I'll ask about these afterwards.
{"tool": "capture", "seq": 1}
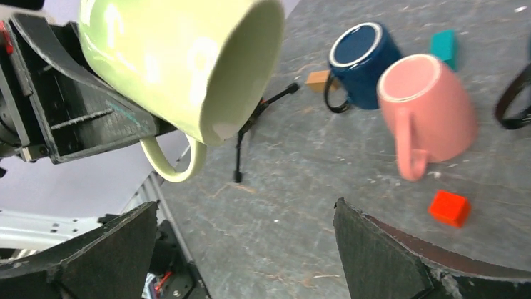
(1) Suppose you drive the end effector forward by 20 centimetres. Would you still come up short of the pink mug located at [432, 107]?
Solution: no
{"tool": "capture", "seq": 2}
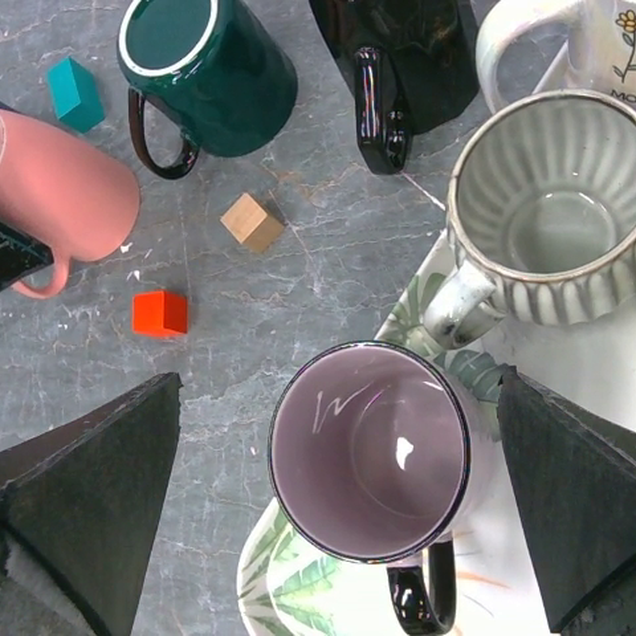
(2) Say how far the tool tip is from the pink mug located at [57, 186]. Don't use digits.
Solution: twenty-eight centimetres
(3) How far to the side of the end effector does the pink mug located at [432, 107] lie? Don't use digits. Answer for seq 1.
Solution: eighteen centimetres to the right
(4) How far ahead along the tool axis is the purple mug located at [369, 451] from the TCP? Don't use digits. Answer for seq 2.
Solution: six centimetres
